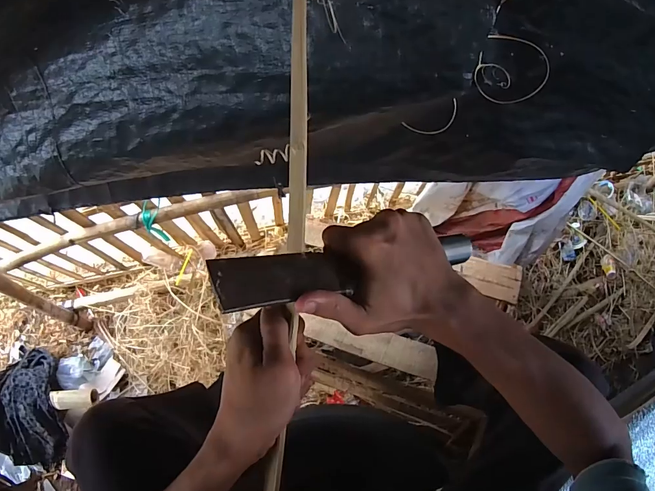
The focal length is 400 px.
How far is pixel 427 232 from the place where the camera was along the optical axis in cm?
30.9

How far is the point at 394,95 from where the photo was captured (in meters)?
0.45

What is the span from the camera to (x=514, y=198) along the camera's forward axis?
38.33 inches

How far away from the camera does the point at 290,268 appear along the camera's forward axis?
263mm

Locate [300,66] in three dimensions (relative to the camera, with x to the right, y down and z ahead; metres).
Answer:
(-0.017, -0.140, 0.290)

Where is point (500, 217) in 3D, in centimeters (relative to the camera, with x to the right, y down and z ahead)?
(51.8, -8.9, 110.9)

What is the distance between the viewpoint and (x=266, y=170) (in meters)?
0.70

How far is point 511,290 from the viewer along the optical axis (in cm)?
91.0

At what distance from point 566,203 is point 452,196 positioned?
0.34m

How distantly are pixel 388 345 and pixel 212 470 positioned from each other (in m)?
0.72

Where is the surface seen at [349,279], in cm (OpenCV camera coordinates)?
(1.6, 2.4, 28.1)

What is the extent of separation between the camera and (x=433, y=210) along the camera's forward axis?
3.846 ft

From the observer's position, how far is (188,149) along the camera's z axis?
51.7cm

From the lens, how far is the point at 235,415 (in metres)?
0.24

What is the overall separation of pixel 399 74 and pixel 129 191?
1.824ft

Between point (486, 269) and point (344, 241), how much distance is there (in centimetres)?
75.8

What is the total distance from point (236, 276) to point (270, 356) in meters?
0.06
